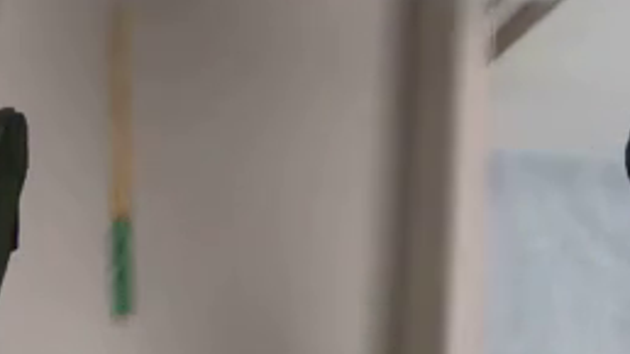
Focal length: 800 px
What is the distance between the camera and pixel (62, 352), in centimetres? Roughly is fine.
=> 56 cm
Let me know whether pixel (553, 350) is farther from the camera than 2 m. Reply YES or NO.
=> NO
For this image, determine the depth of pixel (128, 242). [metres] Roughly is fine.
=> 0.57 m
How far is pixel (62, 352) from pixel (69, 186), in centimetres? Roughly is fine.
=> 12 cm
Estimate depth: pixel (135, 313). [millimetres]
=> 570 mm
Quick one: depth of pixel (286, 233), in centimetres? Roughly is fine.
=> 58 cm
